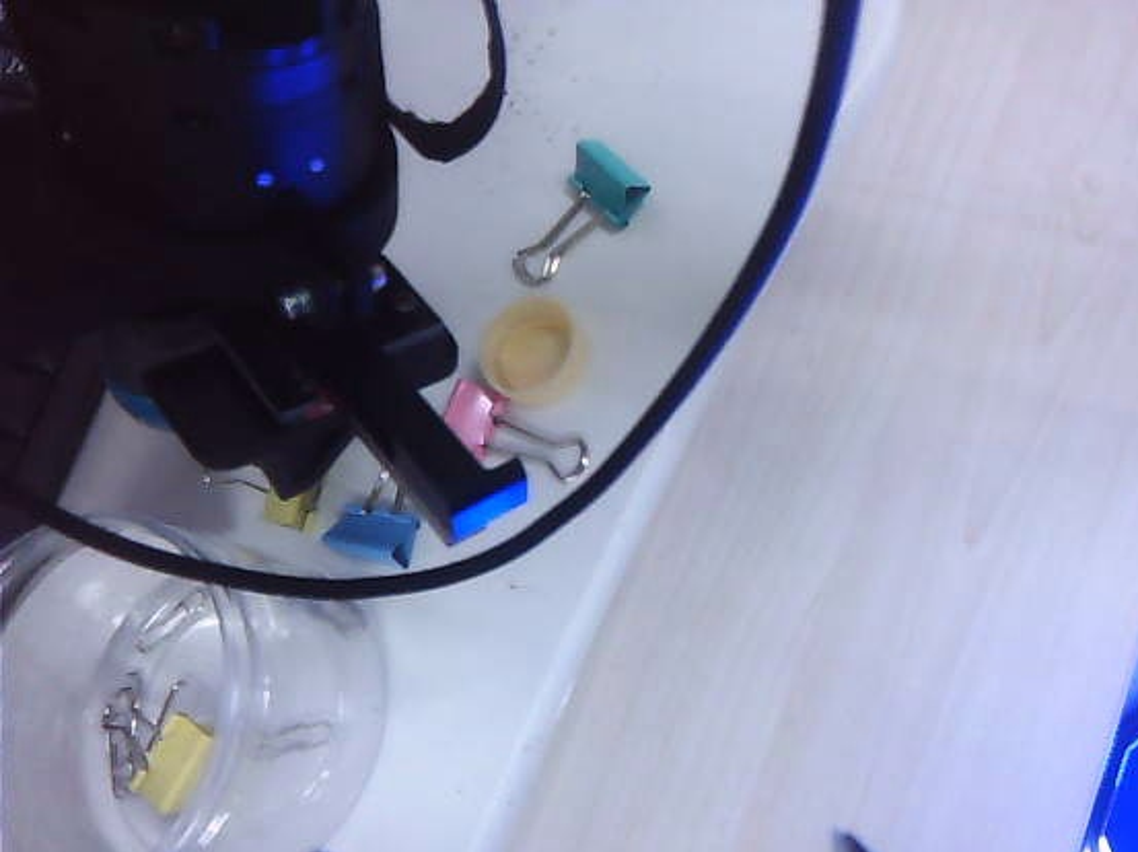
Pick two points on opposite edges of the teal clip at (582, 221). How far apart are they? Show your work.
Physical span: about 4.4 cm
Edge pixels: (551, 278), (620, 156)
Apparent span = sqrt((620 - 551)^2 + (278 - 156)^2) = 140 px
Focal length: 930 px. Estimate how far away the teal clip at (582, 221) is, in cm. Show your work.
Depth = focal length * physical span / apparent span = 930 * 4.4 / 140 = 29.2 cm
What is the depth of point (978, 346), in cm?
32.7
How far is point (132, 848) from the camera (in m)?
0.287
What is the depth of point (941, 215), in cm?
34.3
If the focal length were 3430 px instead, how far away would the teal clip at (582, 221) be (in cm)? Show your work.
Depth = focal length * physical span / apparent span = 3430 * 4.4 / 140 = 107.8 cm
